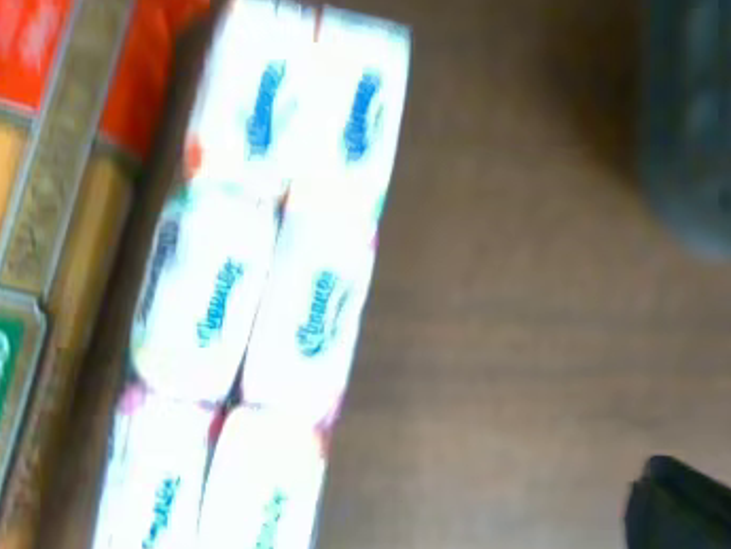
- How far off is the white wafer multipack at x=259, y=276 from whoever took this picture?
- Roughly 6.8 in from the viewpoint.
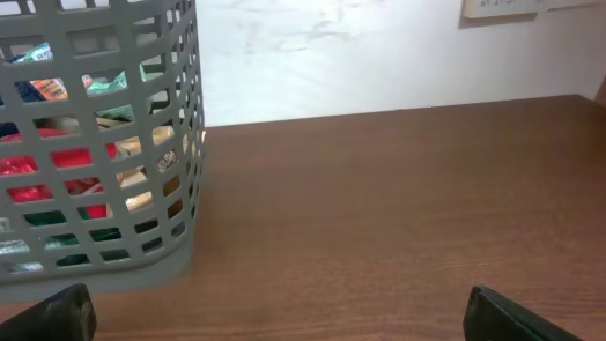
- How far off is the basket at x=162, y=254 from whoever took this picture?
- Roughly 11.9 in from the viewpoint.
